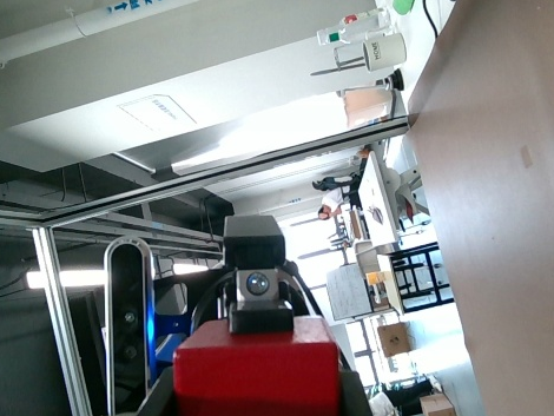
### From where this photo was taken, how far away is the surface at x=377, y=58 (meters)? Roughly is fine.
1.22

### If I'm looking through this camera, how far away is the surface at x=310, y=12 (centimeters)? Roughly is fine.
259

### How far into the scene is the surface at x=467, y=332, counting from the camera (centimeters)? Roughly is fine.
118

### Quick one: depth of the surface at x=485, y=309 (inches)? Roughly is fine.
38

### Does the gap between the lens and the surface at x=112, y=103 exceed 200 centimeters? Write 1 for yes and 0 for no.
1

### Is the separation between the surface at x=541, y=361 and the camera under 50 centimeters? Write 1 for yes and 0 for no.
0

